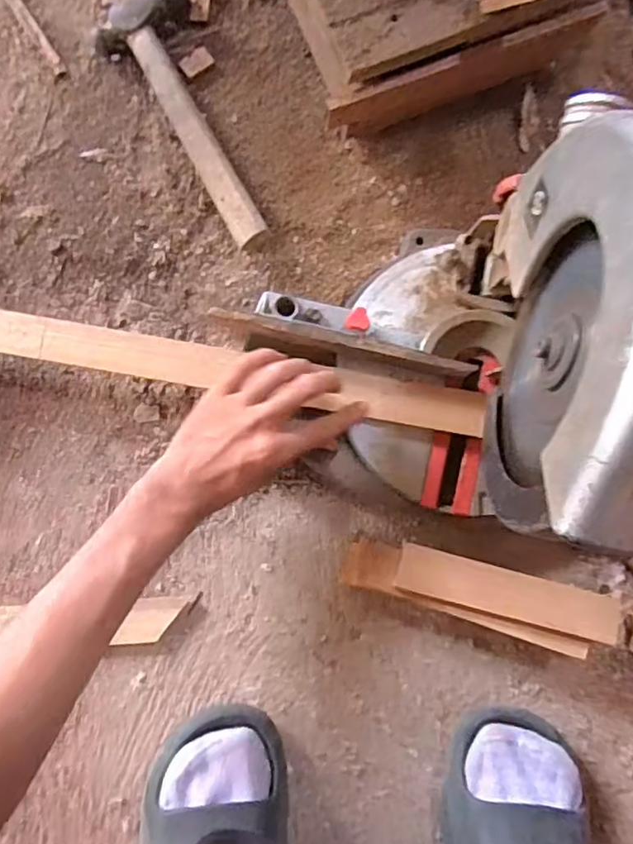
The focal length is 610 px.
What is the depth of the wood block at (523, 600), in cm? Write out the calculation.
Edges: (399, 564), (621, 625)
True span ≈ 18.4 cm
Span in pixels = √((621 - 399)² + (625 - 564)²) = 230 px
Depth = focal length × true span / span in pixels = 610 × 18.4 / 230 = 48.8 cm
